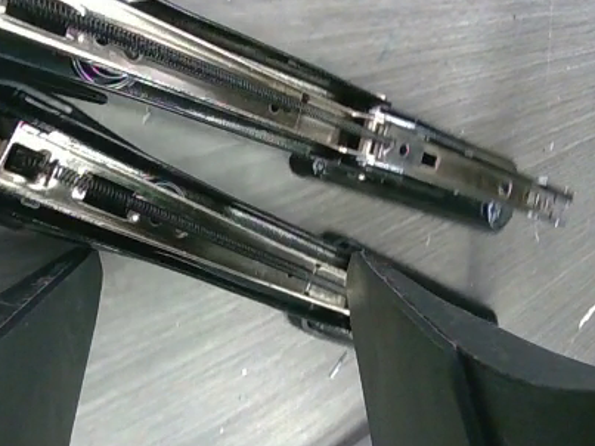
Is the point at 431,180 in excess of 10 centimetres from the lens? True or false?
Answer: true
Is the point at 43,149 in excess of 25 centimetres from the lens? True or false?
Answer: false
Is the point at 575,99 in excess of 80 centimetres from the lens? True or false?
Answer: false
